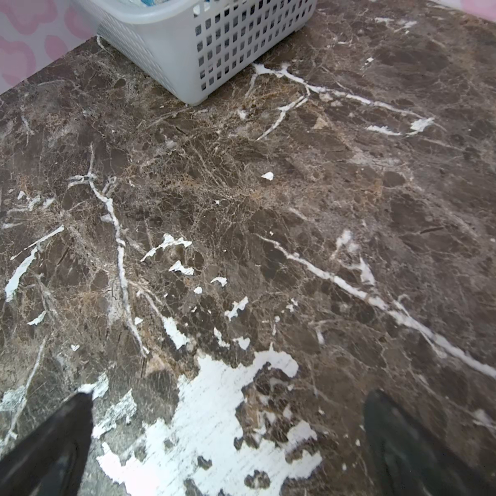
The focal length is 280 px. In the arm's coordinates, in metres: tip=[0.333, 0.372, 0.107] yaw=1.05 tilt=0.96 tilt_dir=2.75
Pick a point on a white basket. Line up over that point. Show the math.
White basket: pixel (191, 42)
Going straight down, the gripper lands at: (250, 405)
Offset right in the image ≈ -0.030 m
Offset up in the image ≈ 0.251 m
Image right, in the arm's axes = (cos(yaw), sin(yaw)) = (cos(1.05), sin(1.05)) = (0.498, 0.867)
Image up, in the arm's axes = (-sin(yaw), cos(yaw)) = (-0.867, 0.498)
Move = offset right × image right + offset up × image up = -0.030 × (0.498, 0.867) + 0.251 × (-0.867, 0.498) = (-0.233, 0.099) m
Goal = tip + move = (0.333, 0.372) + (-0.233, 0.099) = (0.100, 0.471) m
Length of the move = √((-0.233)² + 0.099²) = 0.253 m
Already lined up (within 0.02 m)? 0.253 ≥ 0.02, so no
